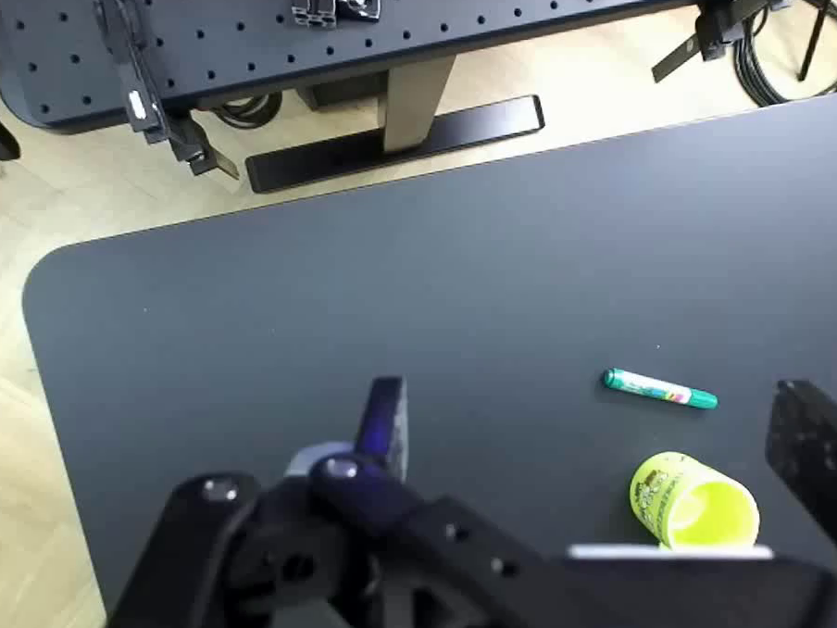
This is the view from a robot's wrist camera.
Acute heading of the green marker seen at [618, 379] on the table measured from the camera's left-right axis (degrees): 14
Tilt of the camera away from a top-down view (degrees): 5
